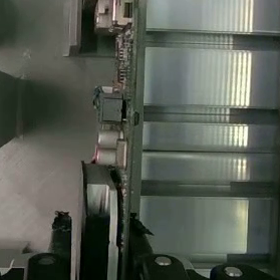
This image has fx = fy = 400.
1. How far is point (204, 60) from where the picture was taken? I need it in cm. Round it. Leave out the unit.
22
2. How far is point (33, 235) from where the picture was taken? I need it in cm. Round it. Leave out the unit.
20
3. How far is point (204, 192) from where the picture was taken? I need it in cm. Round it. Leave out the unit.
22
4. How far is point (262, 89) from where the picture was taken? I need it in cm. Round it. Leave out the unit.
22
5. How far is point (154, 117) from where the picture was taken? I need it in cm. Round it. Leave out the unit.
21
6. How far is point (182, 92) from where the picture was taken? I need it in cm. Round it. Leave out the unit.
22
